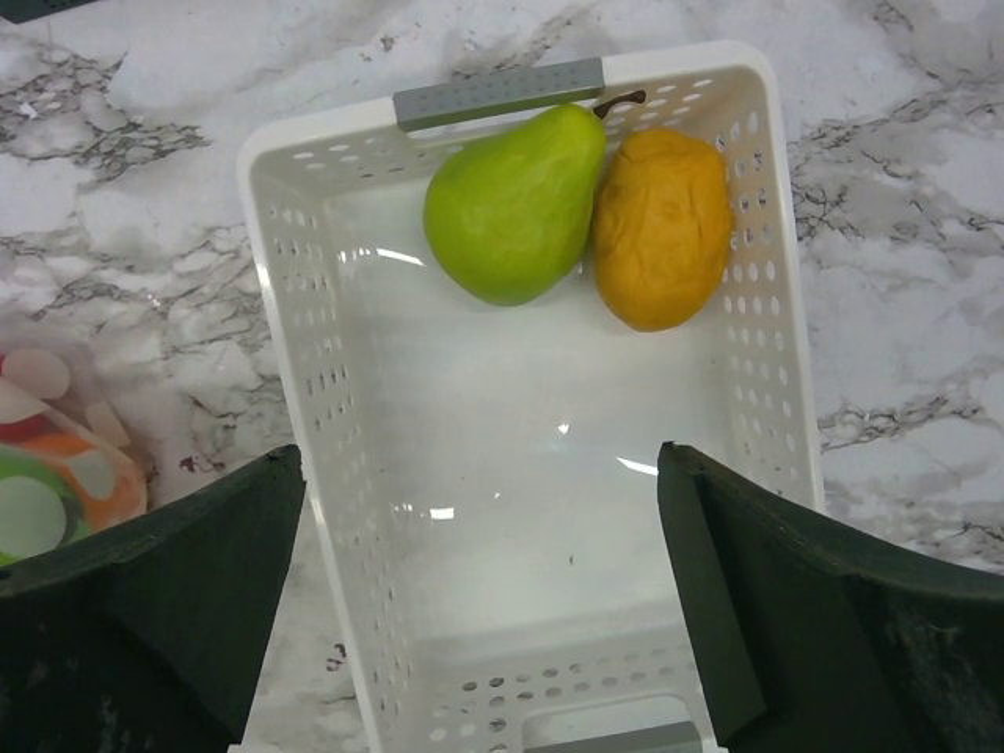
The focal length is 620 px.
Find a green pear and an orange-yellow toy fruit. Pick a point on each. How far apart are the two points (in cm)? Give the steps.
Green pear: pixel (510, 200), depth ≈ 24.8 cm
Orange-yellow toy fruit: pixel (661, 212), depth ≈ 25.9 cm
Difference across the image ≈ 6.4 cm
Depth difference = 25.9 − 24.8 = 1.1 cm
Total distance = √(difference across the image² + depth difference²) = √(6.4² + 1.1²) = 6.5 cm
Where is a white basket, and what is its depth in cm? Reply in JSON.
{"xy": [479, 440], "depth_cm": 33.2}
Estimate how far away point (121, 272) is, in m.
0.319
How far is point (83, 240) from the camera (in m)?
0.317
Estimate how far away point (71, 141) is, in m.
0.310
